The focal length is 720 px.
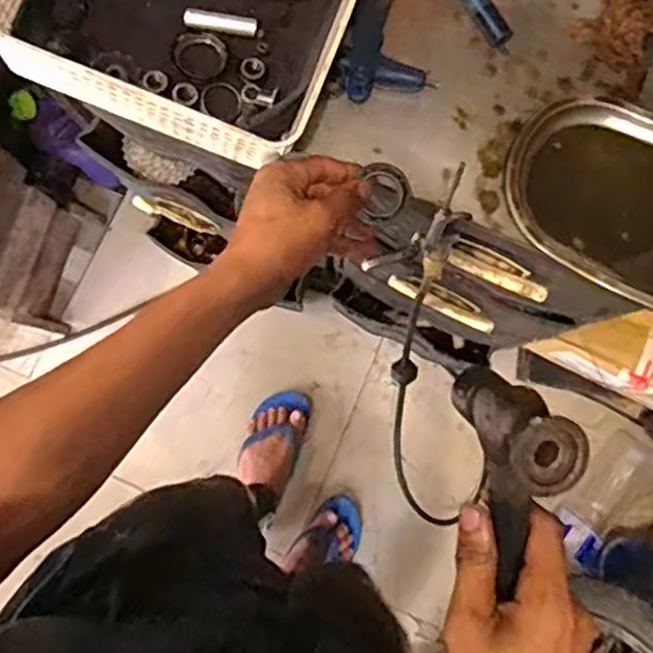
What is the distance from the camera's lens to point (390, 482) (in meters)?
1.42

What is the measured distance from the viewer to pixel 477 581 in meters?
0.43

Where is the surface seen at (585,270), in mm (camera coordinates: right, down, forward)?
(207, -46, 567)

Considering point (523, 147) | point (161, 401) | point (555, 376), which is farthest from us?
point (555, 376)

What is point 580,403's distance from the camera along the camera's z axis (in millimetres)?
1400

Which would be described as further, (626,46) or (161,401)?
(626,46)

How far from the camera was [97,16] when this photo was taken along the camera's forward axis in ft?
1.86

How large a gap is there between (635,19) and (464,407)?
16.25 inches

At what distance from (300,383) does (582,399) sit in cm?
54.6

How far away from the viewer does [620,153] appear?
597 millimetres

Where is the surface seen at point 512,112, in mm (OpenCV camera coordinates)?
(166, -190, 611)

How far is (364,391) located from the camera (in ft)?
4.69

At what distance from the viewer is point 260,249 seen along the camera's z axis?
47.7cm

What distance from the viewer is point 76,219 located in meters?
1.42

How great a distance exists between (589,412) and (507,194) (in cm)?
93.1

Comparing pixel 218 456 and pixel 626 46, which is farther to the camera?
pixel 218 456

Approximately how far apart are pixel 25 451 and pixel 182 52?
1.074ft

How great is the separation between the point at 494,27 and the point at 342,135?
0.17 meters

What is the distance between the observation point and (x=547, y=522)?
425mm

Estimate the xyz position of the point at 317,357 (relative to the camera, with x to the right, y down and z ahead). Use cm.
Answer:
(-1.7, 5.6, 146.2)

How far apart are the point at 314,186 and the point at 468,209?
0.450ft

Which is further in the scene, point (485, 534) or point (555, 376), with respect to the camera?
point (555, 376)

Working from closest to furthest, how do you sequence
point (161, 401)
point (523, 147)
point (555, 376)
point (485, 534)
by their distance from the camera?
point (485, 534) < point (161, 401) < point (523, 147) < point (555, 376)
